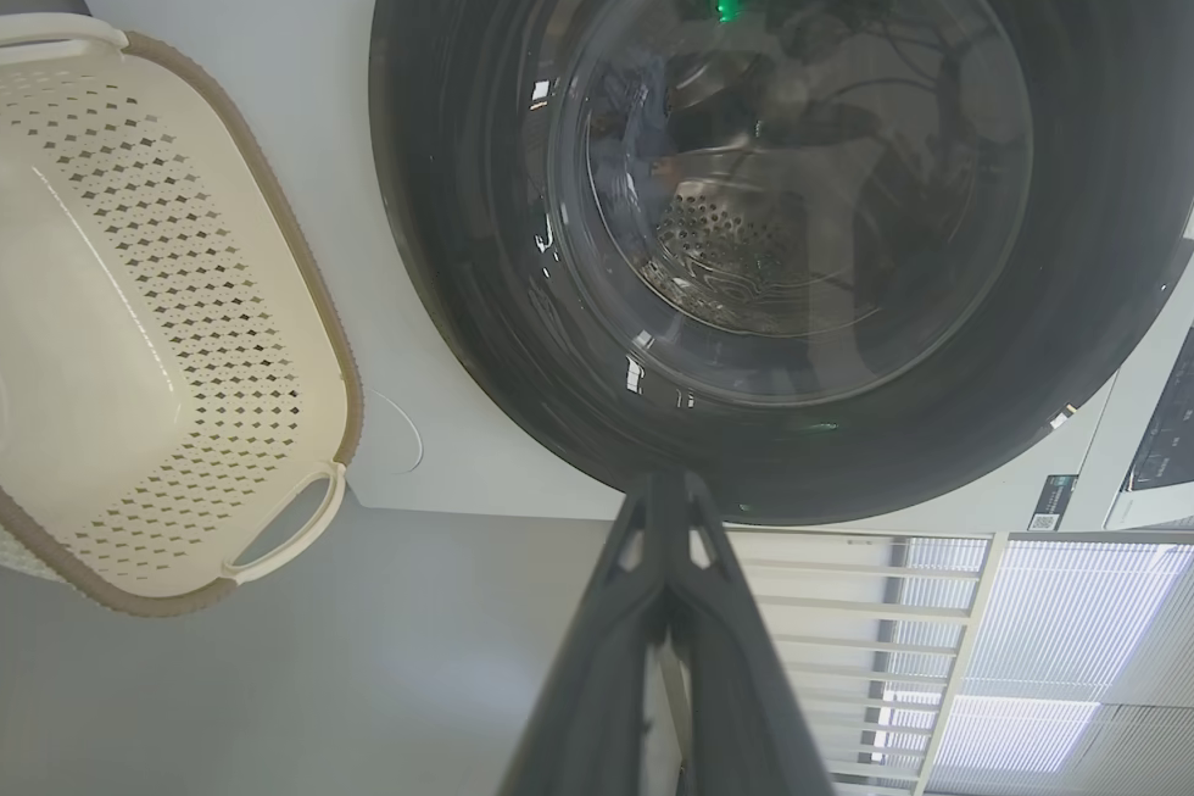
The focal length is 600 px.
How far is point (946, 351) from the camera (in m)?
0.392
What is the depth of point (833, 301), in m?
0.422
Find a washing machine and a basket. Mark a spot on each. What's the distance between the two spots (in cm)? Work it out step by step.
Washing machine: at (859, 234), depth: about 39.8 cm
Basket: at (133, 380), depth: about 41.7 cm
Difference across the image: about 52.1 cm
Depth difference = 41.7 - 39.8 = 1.9 cm
Straight-line distance = sqrt(difference across the image^2 + depth difference^2) = sqrt(52.1^2 + 1.9^2) = 52.1 cm
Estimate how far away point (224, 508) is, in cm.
39.8
